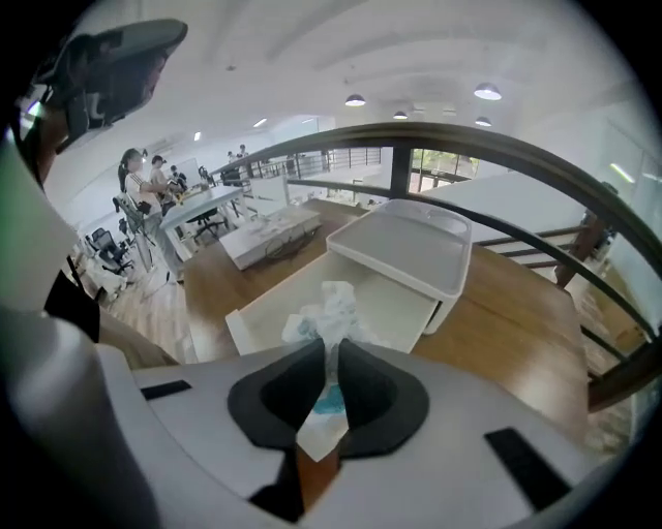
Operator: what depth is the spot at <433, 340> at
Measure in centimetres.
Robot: Around 19.5 cm.
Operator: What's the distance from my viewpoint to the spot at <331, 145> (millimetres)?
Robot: Somewhere near 553 mm.
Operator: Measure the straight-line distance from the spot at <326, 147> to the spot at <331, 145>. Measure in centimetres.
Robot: They're about 3.3 cm apart.
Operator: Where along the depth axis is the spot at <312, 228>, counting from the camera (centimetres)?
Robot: 48.2 cm, roughly.
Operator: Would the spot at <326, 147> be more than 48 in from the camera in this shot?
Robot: Nope.
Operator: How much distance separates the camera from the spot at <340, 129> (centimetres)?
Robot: Estimated at 47.9 cm.
